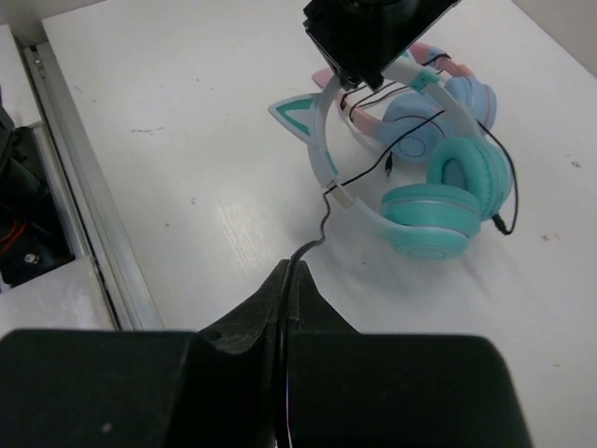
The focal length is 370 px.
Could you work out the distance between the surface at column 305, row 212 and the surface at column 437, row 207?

Approximately 17.0 centimetres.

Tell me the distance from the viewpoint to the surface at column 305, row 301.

Approximately 9.8 centimetres.

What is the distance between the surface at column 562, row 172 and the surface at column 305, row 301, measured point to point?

Approximately 51.5 centimetres.

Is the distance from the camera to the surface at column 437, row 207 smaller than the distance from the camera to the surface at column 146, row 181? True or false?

True.

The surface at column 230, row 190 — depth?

Approximately 44.1 centimetres.

